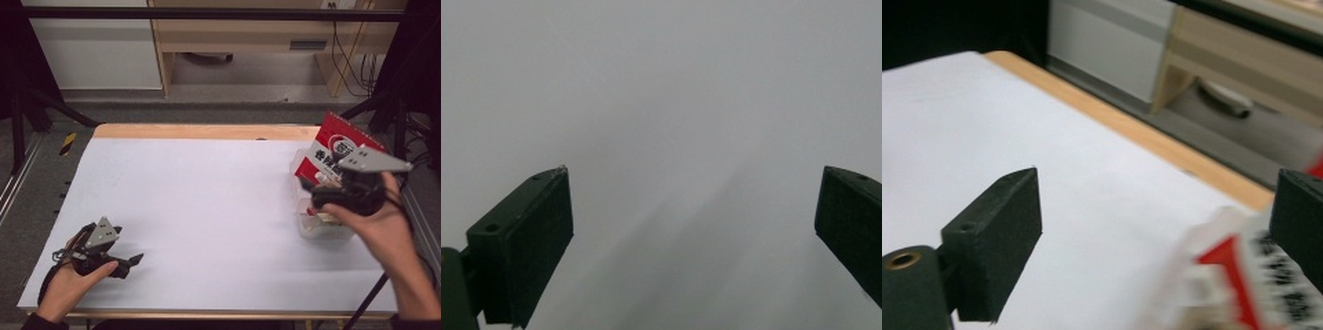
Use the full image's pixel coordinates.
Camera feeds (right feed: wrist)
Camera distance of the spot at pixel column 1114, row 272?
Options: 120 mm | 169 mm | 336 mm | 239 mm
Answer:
336 mm
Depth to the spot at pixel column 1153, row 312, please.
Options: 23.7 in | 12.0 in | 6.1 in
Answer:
12.0 in
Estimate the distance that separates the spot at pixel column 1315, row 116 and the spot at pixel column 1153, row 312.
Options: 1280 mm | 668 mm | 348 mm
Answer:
1280 mm
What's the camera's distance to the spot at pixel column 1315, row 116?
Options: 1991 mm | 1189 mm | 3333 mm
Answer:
1189 mm
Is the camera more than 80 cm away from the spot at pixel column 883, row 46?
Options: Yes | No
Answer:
Yes
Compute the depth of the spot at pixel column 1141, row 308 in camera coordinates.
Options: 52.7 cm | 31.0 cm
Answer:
31.0 cm
